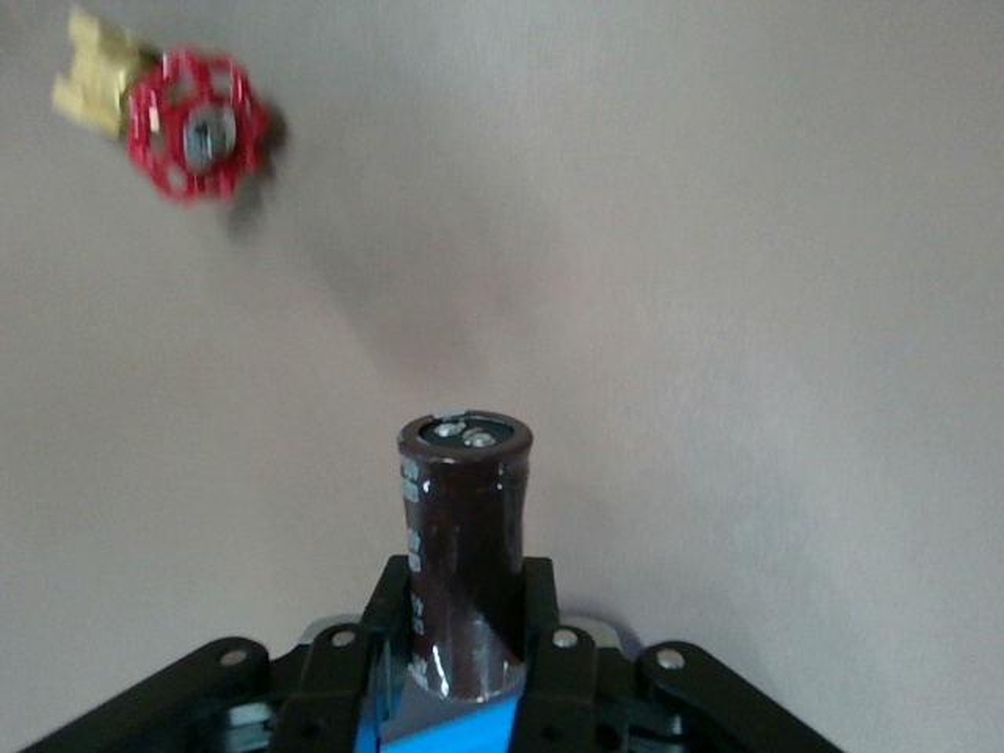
The physical length of the dark brown electrolytic capacitor comes to roughly 6.8cm.
The span of the dark brown electrolytic capacitor from edge to edge is 2.5cm.
Checking the dark brown electrolytic capacitor against the red-handled valve, the one with less depth is the dark brown electrolytic capacitor.
